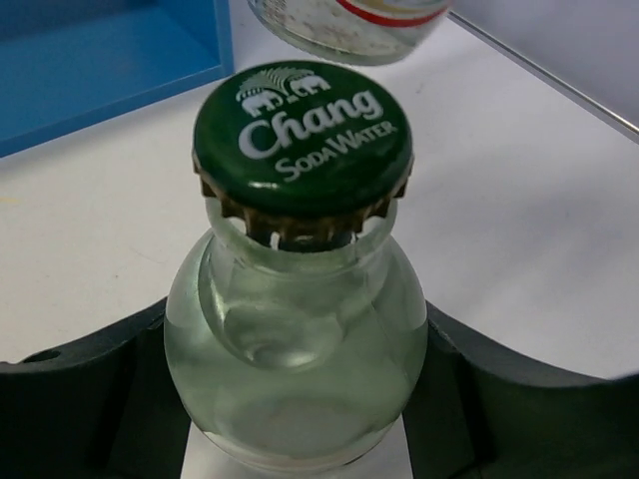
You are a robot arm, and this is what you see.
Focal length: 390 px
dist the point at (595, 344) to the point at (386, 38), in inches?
8.5 inches.
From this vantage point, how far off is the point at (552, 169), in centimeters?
30.1 centimeters.
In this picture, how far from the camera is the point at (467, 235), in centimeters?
25.6 centimeters.
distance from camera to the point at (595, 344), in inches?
8.7 inches.
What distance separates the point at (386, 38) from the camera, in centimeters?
10.2 centimeters.
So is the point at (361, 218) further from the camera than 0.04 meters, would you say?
Yes.
